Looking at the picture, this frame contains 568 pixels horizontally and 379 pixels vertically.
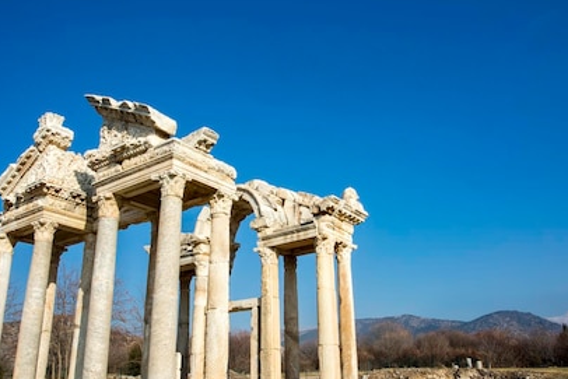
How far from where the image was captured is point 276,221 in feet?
70.3

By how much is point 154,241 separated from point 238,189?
5.69 meters

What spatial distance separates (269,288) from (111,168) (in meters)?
8.27

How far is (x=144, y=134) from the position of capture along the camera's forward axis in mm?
14921

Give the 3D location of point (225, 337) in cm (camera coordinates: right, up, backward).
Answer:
(-169, -431, -1448)

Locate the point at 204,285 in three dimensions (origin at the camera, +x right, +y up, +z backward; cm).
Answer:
(-318, -390, -2019)

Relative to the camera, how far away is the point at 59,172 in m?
18.0

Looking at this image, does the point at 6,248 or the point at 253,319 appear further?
the point at 253,319

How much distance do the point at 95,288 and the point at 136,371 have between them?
34.5 m

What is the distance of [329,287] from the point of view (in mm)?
19530

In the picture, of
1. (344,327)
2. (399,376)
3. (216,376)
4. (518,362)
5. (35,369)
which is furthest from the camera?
(518,362)

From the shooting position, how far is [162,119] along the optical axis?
49.1 ft

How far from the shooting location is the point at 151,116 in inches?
574

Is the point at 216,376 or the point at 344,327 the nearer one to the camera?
the point at 216,376

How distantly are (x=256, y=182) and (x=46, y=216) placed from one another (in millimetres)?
8534

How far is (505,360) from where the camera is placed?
77.0 m

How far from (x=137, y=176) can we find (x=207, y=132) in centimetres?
236

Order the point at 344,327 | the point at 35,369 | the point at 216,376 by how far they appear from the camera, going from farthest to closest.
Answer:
the point at 344,327 → the point at 35,369 → the point at 216,376

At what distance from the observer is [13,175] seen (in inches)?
769

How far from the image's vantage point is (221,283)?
14442 millimetres

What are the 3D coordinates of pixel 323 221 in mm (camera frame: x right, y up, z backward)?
(1567, -1282, -19795)

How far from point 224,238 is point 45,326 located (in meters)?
9.15

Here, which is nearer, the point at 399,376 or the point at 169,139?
the point at 169,139
